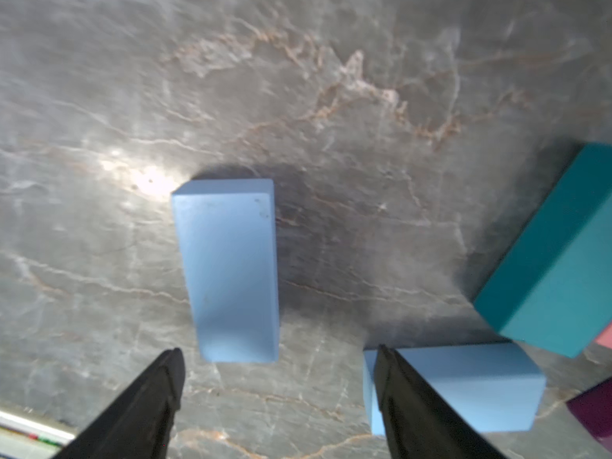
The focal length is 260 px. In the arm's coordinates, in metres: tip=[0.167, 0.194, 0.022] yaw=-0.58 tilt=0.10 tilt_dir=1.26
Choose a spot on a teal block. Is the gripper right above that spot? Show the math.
Teal block: at (566, 253)
Where the gripper would land: (278, 333)
Gap right in the picture ~ 0.085 m
Gap up in the picture ~ 0.046 m
Picture right, in the arm's axes = (cos(yaw), sin(yaw)) = (cos(-0.58), sin(-0.58)) = (0.836, -0.548)
Picture up, in the arm's axes = (-sin(yaw), cos(yaw)) = (0.548, 0.836)
Move = gap right * picture right + gap up * picture up = 0.085 * (0.836, -0.548) + 0.046 * (0.548, 0.836) = (0.096, -0.008) m
Goal = tip + move = (0.167, 0.194) + (0.096, -0.008) = (0.263, 0.186) m
Distance to move = sqrt(0.096**2 + (-0.008)**2) = 0.096 m
Lined up (within 0.02 m)? 0.096 >= 0.02, so no
